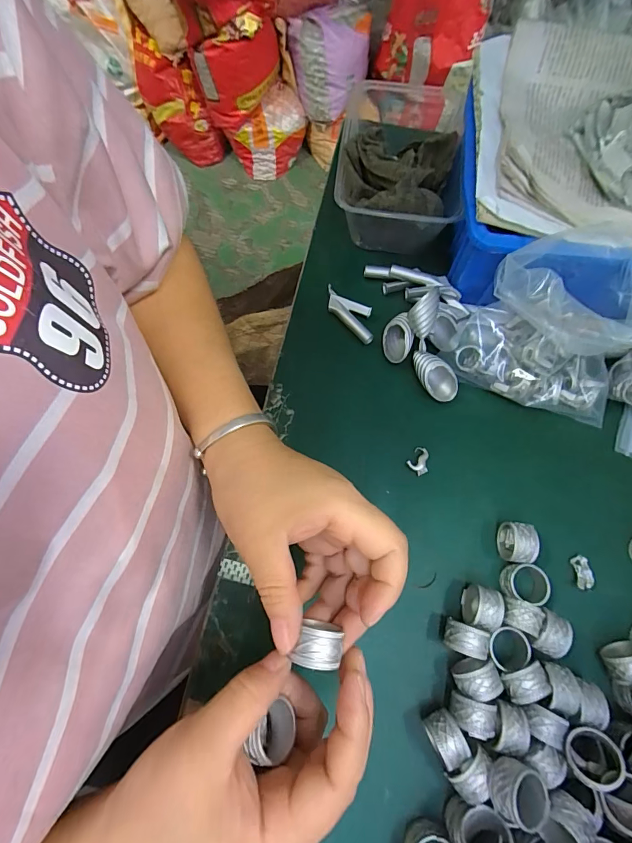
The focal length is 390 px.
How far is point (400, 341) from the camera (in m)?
0.319
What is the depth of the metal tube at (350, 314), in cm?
34.5
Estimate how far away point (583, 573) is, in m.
0.278
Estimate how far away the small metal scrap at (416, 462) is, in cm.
30.6
